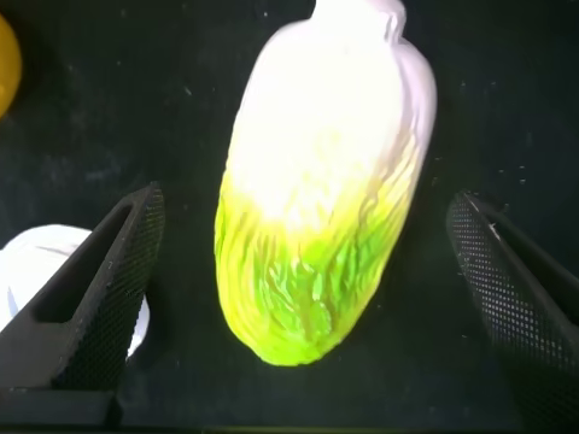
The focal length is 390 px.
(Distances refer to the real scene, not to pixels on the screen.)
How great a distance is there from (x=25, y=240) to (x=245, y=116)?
0.551 feet

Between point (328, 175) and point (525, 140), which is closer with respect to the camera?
point (328, 175)

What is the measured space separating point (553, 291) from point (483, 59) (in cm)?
13.9

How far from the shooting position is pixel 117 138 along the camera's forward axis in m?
0.214

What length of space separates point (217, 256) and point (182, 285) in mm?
69

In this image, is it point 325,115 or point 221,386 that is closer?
point 325,115

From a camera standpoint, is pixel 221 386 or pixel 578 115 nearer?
pixel 578 115

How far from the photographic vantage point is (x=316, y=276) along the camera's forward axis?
0.533ft

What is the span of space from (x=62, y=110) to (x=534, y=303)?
23.2cm

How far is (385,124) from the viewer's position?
146 millimetres

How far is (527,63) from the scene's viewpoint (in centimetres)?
19.0

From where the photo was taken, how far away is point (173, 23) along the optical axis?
0.194m

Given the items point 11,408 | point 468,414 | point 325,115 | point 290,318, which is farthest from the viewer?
point 468,414

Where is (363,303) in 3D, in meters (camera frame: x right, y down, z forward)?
(0.035, 0.041, 0.185)

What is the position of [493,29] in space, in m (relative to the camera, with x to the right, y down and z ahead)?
(0.096, -0.088, 0.187)

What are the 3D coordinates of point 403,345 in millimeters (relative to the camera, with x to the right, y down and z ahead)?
(70, 79, 241)

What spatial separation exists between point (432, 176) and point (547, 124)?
2.31 inches

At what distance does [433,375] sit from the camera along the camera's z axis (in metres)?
0.246

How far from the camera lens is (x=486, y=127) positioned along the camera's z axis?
0.201 m

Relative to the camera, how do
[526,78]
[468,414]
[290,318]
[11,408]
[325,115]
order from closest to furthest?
1. [11,408]
2. [325,115]
3. [290,318]
4. [526,78]
5. [468,414]

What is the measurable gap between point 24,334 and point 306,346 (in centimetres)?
12.6

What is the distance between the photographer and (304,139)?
5.88 inches

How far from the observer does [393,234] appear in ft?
0.585
